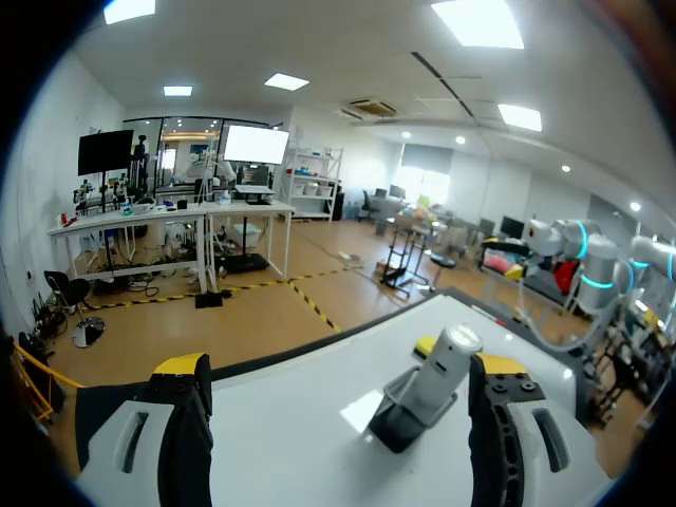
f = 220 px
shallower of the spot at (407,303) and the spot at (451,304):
the spot at (451,304)
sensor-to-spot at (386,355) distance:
16.5 inches
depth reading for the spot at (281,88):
116.3 inches
